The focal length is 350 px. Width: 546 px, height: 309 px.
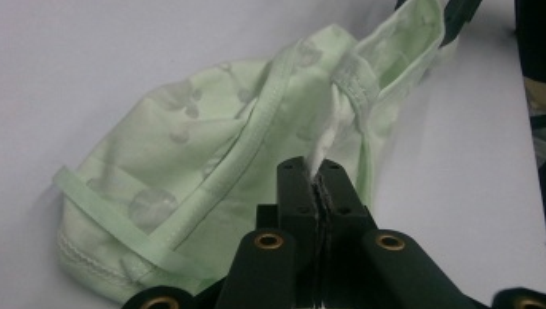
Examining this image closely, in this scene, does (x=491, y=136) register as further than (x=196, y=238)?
Yes

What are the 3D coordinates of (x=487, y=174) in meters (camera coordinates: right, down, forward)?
(0.145, 0.014, 0.230)

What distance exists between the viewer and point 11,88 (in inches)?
7.22

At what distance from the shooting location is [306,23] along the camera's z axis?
0.286 m

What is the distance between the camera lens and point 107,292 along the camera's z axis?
11.5cm

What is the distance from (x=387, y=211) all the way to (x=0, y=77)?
0.222 metres

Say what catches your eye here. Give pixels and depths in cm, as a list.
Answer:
- garment [201, 132]: 17.3 cm

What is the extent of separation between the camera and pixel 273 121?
18.6 centimetres

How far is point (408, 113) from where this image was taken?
0.248m

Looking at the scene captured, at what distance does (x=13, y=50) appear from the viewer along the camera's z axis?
19.9 centimetres

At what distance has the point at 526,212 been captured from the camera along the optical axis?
0.217 meters

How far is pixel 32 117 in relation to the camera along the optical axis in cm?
17.6

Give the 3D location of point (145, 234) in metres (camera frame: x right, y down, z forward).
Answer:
(-0.047, 0.030, 0.127)

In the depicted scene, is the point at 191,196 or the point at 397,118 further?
the point at 397,118

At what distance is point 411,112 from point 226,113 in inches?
5.55

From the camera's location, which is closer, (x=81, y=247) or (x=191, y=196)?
(x=81, y=247)

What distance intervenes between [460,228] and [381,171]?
2.19 inches

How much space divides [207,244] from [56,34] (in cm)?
16.6
